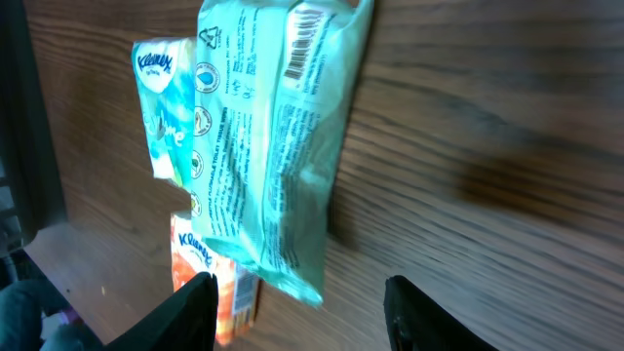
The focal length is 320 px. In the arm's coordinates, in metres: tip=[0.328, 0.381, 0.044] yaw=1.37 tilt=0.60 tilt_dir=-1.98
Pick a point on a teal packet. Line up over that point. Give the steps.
Teal packet: pixel (280, 48)
Going straight down, the gripper lands at: (376, 225)
Gap right in the picture ≈ -0.033 m
Gap up in the picture ≈ 0.071 m
Picture right, in the arm's axes = (cos(yaw), sin(yaw)) = (cos(1.37), sin(1.37)) = (0.199, 0.980)
Picture up, in the arm's axes = (-sin(yaw), cos(yaw)) = (-0.980, 0.199)
Move = gap right · picture right + gap up · picture up = -0.033 · (0.199, 0.980) + 0.071 · (-0.980, 0.199) = (-0.076, -0.018) m
Target = tip + move = (0.328, 0.381) + (-0.076, -0.018) = (0.252, 0.363) m
Distance to move = √((-0.076)² + (-0.018)²) = 0.078 m
Lined up before moving (within 0.02 m)? 0.078 ≥ 0.02, so no
